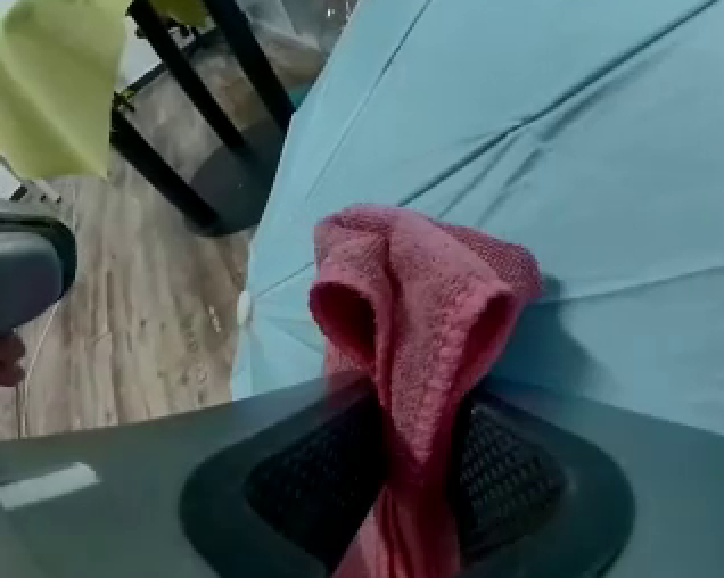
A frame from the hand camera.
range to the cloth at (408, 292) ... 0.092 meters
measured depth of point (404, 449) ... 0.093 meters
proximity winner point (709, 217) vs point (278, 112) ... point (709, 217)
